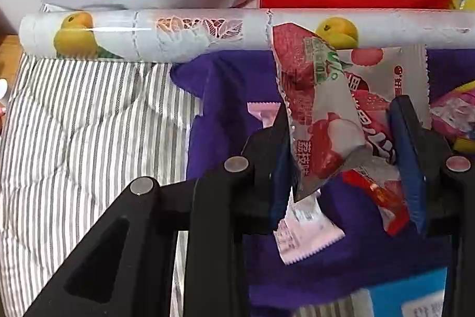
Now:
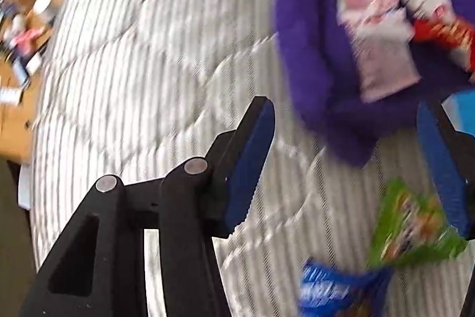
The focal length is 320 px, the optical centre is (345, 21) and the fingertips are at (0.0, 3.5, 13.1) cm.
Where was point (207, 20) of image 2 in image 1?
[130, 167]
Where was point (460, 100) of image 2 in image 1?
[374, 292]
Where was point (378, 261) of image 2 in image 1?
out of view
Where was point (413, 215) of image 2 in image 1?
out of view
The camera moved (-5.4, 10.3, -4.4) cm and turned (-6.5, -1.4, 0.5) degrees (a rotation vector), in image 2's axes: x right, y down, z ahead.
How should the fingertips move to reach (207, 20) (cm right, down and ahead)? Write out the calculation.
In image 1: (130, 167)
Lens distortion: too large to triangulate
Depth ≈ 26.7 cm
Right of the camera ≈ -12.3 cm
Down from the camera ≈ -0.2 cm
Offset = (right, down, depth) − fingertips = (-12.3, -0.2, 26.7) − (0.0, 3.5, 13.1) = (-12.3, -3.7, 13.6) cm
Would closing now pinch that exact spot? no
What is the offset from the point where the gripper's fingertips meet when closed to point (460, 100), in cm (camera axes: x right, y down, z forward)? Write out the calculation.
In image 1: (374, 292)
Lens distortion: too large to triangulate
Depth ≈ 21.3 cm
Right of the camera ≈ 8.1 cm
Down from the camera ≈ 5.6 cm
Offset = (right, down, depth) − fingertips = (8.1, 5.6, 21.3) − (0.0, 3.5, 13.1) = (8.1, 2.1, 8.2) cm
Would closing now pinch that exact spot? no
